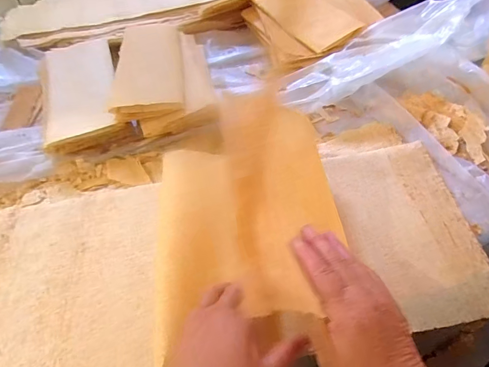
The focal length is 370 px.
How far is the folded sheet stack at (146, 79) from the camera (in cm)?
66.8
